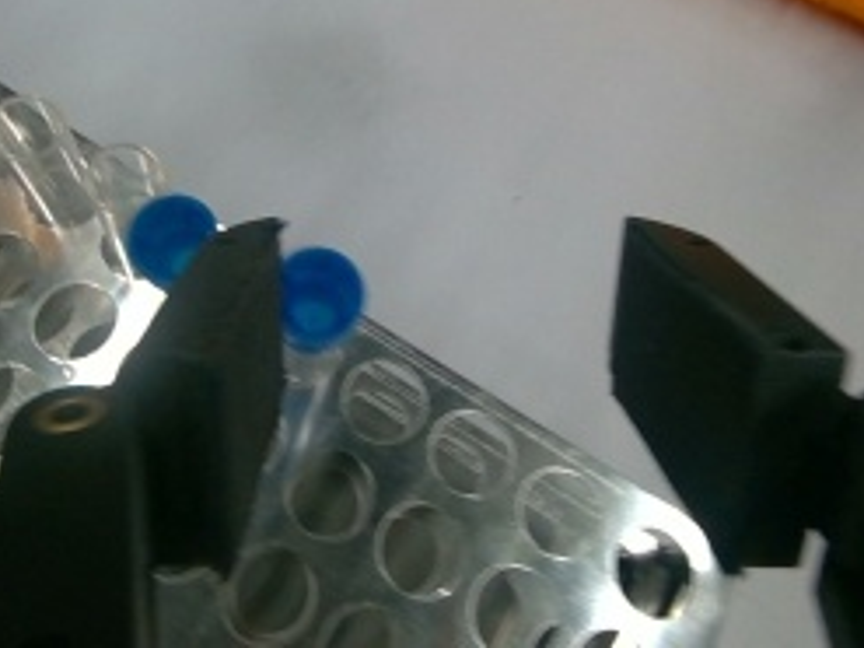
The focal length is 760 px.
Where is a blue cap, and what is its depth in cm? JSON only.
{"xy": [173, 225], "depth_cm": 12.4}
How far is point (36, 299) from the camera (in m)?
0.176
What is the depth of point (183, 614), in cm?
15.4
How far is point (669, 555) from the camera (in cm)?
16.9
